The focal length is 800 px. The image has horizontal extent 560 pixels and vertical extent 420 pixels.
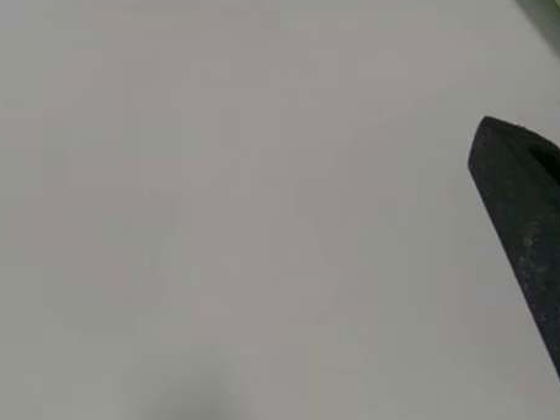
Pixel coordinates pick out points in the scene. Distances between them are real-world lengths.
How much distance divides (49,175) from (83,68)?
0.062 m

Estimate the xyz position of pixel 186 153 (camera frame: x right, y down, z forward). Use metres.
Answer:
(-0.034, -0.020, 0.285)

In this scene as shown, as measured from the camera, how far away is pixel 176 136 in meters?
0.291

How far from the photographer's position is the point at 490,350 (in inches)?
9.12

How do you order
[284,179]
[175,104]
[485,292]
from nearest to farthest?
[485,292], [284,179], [175,104]

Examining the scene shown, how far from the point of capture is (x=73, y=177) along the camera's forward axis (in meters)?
0.278

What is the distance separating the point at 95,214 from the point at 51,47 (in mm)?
103

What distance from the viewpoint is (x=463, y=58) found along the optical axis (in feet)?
1.025

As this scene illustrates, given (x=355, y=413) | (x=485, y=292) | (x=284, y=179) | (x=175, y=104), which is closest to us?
(x=355, y=413)

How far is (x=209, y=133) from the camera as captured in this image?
0.955ft

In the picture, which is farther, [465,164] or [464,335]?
[465,164]

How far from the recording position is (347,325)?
0.777 feet

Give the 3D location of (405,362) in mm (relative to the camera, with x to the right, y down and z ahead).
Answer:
(32, 41, 229)

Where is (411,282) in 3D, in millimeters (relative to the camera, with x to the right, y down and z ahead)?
(37, 21, 246)

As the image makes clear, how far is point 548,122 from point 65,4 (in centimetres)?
20.7

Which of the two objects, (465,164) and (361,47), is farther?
(361,47)

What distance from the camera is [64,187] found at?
275 millimetres

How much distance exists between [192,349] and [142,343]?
1.5 centimetres

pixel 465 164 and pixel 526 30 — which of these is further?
pixel 526 30

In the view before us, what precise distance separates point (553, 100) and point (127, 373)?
0.575 ft

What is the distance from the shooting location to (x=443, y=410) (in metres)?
0.220

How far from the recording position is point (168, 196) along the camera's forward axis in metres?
0.272

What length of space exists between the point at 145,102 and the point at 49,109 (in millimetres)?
39
